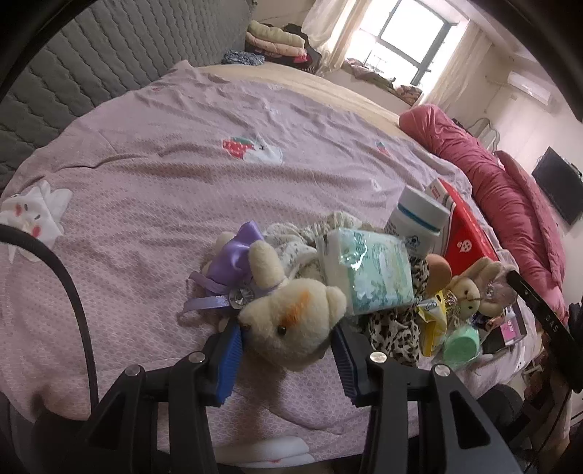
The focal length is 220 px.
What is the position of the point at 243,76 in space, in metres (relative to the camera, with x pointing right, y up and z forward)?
(-0.162, 0.635, 0.599)

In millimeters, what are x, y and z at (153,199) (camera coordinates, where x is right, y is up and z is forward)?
(-120, 49, 169)

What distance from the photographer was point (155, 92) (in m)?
0.310

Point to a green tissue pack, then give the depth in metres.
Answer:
(372, 270), 0.132 metres

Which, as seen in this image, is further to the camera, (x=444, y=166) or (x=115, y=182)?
(x=444, y=166)

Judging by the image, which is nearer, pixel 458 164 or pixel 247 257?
pixel 247 257

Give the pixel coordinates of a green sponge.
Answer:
(463,339)

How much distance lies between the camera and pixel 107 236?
132mm

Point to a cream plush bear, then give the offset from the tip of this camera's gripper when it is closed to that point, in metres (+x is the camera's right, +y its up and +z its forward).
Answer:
[292,321], offset (0.002, 0.005, -0.033)

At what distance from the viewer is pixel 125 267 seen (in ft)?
0.429

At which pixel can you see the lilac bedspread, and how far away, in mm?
[146,182], 174 mm

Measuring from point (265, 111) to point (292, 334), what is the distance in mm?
458

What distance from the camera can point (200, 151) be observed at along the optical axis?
0.787 ft

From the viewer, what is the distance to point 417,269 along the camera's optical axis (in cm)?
16.5

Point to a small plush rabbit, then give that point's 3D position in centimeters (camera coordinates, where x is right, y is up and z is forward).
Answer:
[466,292], at (20.4, -4.3, 19.3)

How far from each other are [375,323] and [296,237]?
90 millimetres

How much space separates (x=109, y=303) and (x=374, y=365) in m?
0.157

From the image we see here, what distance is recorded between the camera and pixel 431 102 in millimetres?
2037

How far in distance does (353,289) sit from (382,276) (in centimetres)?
2.7

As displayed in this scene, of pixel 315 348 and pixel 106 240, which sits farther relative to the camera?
pixel 106 240

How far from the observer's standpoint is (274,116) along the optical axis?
397 mm

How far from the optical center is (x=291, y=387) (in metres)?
0.131
